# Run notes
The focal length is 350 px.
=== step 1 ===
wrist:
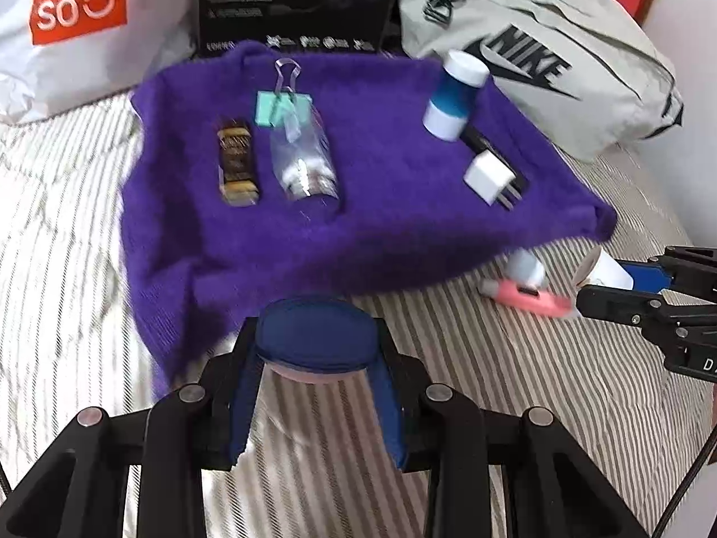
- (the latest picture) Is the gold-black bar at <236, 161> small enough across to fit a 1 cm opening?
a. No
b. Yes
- a.
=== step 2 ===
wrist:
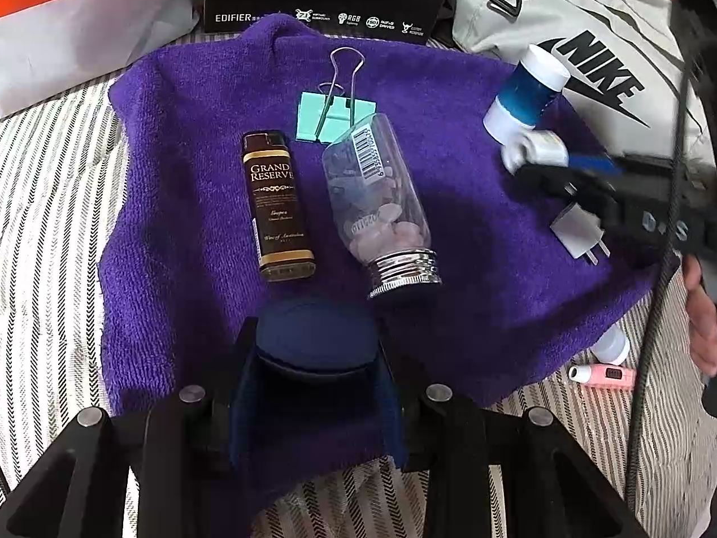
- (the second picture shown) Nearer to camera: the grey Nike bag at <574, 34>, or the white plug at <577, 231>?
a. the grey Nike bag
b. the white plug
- b.
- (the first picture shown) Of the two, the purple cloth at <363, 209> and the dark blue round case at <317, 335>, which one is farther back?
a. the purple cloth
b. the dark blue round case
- a.
